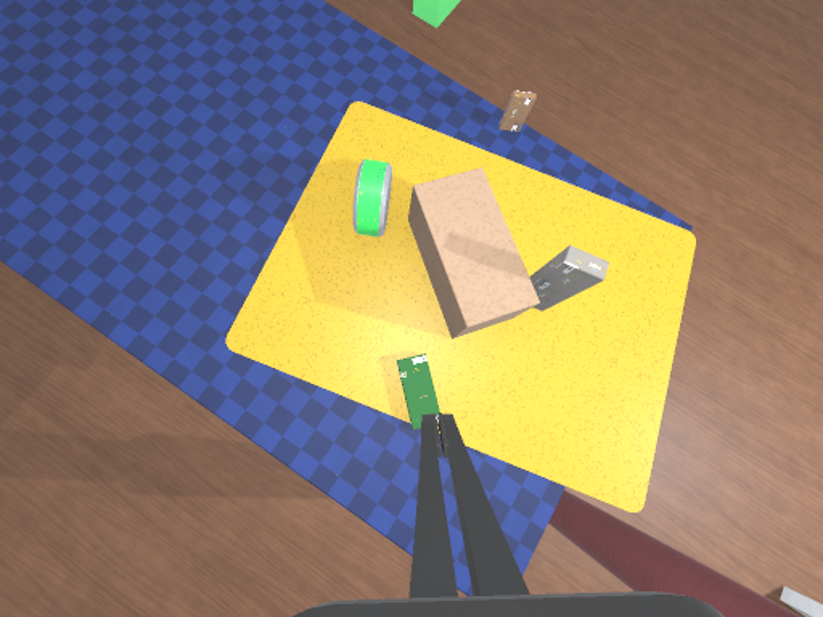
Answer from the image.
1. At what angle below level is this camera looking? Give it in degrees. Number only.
76
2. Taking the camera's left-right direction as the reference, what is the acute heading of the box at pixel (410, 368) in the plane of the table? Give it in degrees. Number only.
76
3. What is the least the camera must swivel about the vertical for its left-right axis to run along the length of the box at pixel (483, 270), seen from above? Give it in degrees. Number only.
71
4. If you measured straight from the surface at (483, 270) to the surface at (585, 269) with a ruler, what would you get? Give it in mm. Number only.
96
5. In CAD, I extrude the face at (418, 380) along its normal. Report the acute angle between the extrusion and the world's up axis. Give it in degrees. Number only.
0
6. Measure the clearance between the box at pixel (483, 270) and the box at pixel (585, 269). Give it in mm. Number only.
10
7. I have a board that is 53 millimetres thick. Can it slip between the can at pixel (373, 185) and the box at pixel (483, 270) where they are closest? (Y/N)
N.
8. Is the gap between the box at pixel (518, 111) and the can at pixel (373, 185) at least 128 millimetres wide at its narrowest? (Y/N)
Y.
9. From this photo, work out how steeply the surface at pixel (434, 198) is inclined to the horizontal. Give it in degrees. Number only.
0
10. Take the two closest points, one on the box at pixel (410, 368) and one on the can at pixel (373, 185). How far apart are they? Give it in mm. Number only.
146
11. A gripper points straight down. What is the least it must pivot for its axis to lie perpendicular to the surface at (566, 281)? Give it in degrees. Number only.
90
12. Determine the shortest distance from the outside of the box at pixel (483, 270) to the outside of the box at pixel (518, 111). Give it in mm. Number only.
131
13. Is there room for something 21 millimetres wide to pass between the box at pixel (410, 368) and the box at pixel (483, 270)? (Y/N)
Y.
